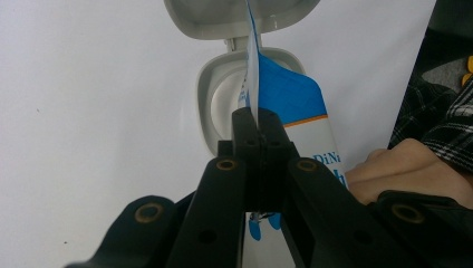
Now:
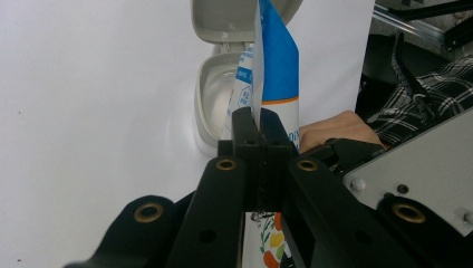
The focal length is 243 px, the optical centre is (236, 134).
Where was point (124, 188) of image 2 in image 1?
[145, 182]
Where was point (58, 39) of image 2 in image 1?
[57, 24]
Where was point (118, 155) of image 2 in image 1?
[136, 150]
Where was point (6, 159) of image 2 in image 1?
[36, 156]
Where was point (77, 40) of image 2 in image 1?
[77, 23]
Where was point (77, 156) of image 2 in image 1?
[97, 152]
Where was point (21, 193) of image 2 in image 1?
[56, 188]
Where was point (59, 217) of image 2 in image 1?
[91, 209]
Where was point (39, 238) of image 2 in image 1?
[78, 226]
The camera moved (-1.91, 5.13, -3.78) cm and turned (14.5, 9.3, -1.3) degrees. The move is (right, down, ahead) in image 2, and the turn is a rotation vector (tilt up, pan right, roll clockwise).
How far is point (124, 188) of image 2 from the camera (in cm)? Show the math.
In image 1: (145, 182)
Lens distortion: small
Corrected for the turn = (145, 182) rotated by (-14.5, -9.3, 1.3) degrees = (83, 255)
Parallax in y = 255 − 188 = 67 px
Pixels from centre = 255 − 134 = 121 px
Depth = (focal length × move down − pixels from centre × move ahead) / parallax = (243 × 5.13 − 121 × (-3.78)) / 67 = (1246.59 − (-457.38)) / 67 = 1703.97 / 67 = 25.4 cm
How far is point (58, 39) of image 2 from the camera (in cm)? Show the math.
In image 1: (57, 24)
Lens distortion: small
Corrected for the turn = (57, 24) rotated by (-14.5, -9.3, 1.3) degrees = (9, 77)
Parallax in x = 9 − 58 = -49 px
Pixels from centre = 9 − 236 = -227 px
Depth = (focal length × move right − pixels from centre × move ahead) / parallax = (243 × (-1.91) − (-227) × (-3.78)) / (-49) = (-464.13 − 858.06) / (-49) = -1322.19 / (-49) = 27.0 cm
